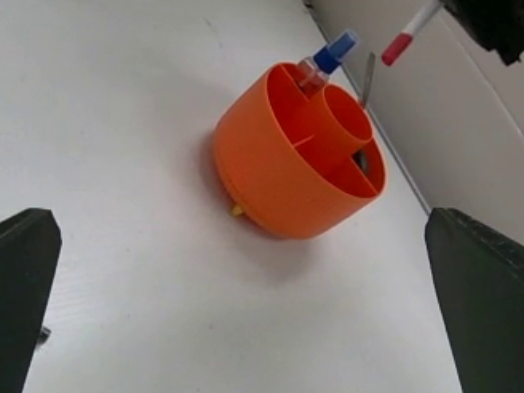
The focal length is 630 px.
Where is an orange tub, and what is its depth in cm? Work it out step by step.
Location: (286, 144)
Endpoints: (240, 97), (354, 211)
Apparent size = √((354 - 240)² + (211 - 97)²) = 161 px
Physical size ≈ 13.9 cm
Depth = focal length × physical size / apparent size = 630 × 13.9 / 161 = 54.4 cm
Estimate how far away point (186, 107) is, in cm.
59.3
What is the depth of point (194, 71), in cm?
63.7
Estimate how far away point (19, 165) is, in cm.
42.2
